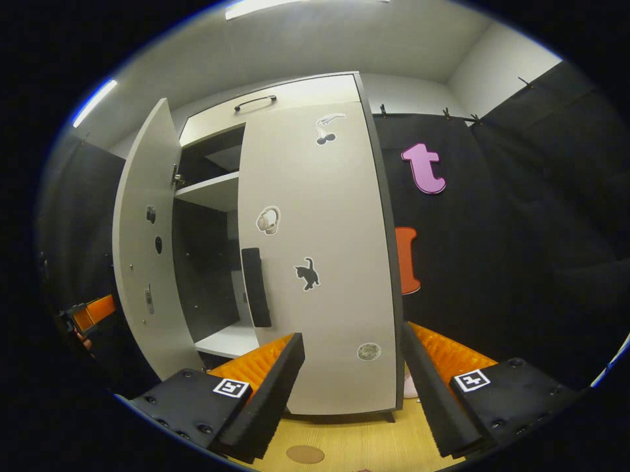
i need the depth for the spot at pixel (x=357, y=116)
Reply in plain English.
It's about 14.4 inches away.
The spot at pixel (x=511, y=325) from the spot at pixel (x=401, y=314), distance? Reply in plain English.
Straight line: 34.9 inches.
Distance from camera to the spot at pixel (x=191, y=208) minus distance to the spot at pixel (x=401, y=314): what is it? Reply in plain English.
About 8.9 inches.
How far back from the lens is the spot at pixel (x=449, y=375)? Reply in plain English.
Approximately 2.4 inches.
